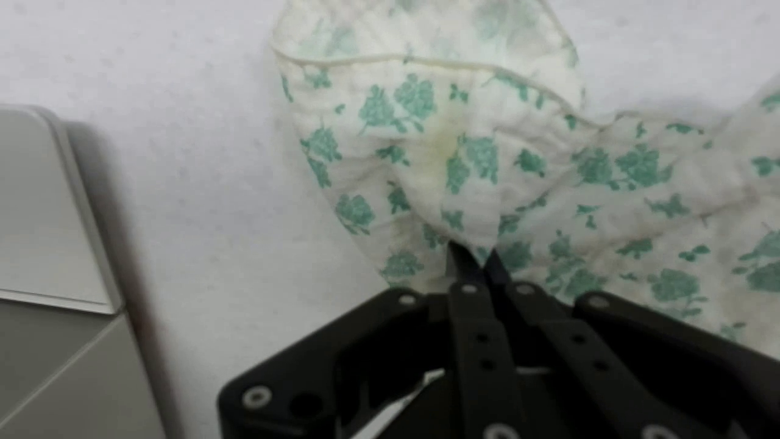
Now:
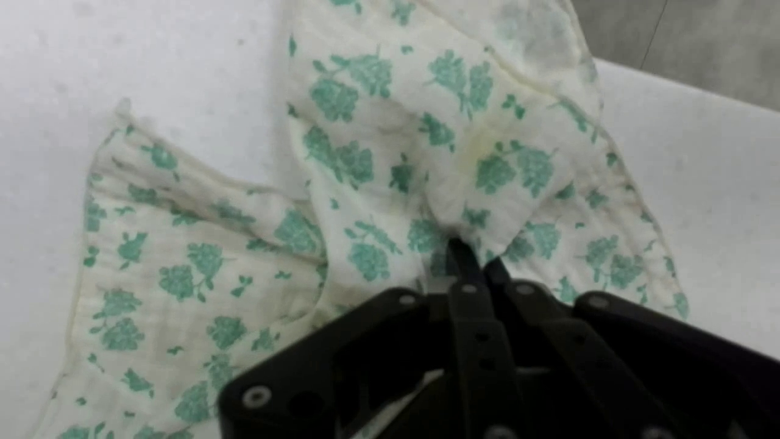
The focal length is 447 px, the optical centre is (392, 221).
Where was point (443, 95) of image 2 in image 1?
moved
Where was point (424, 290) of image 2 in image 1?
moved
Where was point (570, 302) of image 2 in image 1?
moved
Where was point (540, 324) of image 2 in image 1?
on the gripper
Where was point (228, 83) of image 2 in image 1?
out of view
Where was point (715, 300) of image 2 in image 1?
out of view
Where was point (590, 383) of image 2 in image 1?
on the gripper
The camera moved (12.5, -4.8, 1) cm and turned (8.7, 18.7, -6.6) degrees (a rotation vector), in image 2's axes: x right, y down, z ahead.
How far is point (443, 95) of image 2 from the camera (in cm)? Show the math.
Match in image 1: it moved, so can't triangulate
Depth by eye: about 14.9 cm
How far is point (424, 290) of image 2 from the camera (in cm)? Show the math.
Match in image 1: it moved, so can't triangulate
Depth by eye: about 16.3 cm
